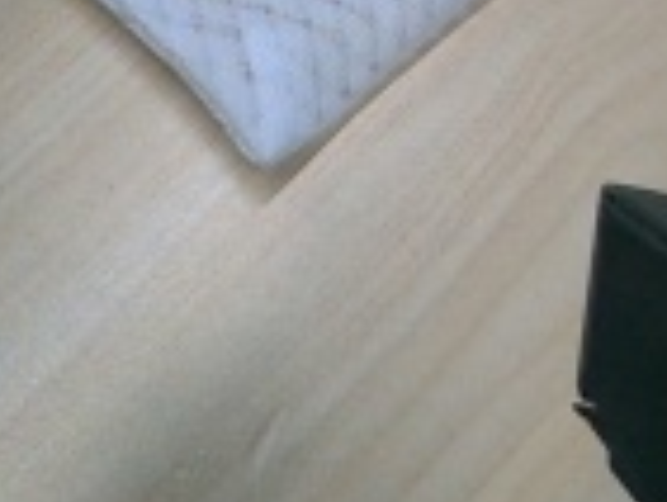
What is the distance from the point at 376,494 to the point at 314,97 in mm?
63

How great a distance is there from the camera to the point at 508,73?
0.178 meters

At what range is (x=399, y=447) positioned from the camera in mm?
151

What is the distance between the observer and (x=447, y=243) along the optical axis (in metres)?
0.164

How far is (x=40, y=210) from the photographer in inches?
6.23

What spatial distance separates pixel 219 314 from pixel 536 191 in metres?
0.055

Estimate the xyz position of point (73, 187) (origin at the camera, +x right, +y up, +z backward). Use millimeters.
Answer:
(-42, 10, -160)

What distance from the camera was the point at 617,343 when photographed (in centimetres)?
9.5

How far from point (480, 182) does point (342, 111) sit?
0.98 inches

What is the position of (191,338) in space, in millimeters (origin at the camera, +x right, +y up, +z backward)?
(-22, -13, -153)

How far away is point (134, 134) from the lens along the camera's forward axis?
16.5 cm

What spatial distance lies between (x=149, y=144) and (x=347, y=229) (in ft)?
0.115

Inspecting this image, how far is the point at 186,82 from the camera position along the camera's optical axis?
0.170 metres

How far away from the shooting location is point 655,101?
180 millimetres

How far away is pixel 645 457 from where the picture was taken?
91mm

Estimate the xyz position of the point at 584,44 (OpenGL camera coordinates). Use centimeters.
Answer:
(4.3, 3.6, -18.3)

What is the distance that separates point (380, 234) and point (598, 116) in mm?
44
